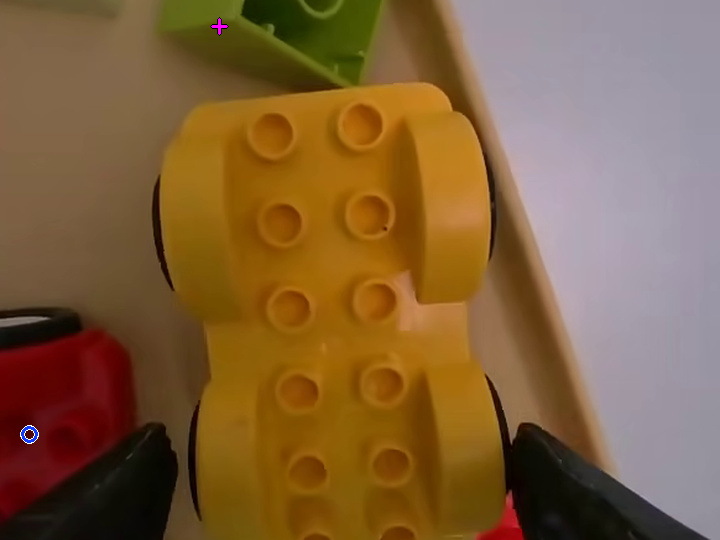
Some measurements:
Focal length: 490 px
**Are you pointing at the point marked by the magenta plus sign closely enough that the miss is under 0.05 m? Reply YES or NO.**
NO

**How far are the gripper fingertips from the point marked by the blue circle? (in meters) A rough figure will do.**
0.06

